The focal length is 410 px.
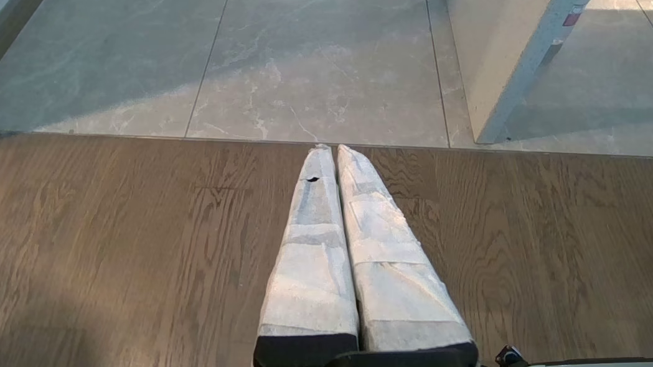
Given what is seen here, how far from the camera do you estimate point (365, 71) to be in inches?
42.16

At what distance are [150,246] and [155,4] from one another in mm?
839

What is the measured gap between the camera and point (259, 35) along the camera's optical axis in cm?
114.5

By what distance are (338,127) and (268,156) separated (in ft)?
0.597

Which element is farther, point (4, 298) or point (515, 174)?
point (515, 174)

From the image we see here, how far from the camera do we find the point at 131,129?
3.094ft

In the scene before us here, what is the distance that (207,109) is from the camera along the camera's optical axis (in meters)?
0.986

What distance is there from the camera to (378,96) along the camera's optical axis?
102.3cm

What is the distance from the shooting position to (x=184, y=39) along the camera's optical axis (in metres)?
1.133

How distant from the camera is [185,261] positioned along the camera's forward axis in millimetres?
769

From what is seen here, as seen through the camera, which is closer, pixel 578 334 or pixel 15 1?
pixel 578 334

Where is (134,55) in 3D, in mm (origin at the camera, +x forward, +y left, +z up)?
(1091, 536, 357)

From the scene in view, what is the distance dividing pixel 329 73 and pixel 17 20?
3.084ft

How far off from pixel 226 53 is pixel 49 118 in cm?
47.9

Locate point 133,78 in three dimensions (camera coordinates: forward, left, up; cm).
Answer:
(104.1, 51.4, 27.9)

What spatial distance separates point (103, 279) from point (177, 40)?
2.325 feet

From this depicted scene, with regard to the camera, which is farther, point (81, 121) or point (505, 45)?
point (81, 121)

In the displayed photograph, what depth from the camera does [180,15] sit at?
3.923 ft

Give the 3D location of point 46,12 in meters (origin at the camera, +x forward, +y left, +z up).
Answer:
(1.191, 0.868, 0.531)

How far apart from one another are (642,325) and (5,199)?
4.130ft

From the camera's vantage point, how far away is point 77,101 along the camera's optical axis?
3.245ft

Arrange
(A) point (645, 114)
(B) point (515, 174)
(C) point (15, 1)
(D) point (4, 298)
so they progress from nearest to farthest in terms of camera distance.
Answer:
(D) point (4, 298), (B) point (515, 174), (A) point (645, 114), (C) point (15, 1)

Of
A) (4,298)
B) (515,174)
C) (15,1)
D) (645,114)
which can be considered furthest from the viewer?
(15,1)
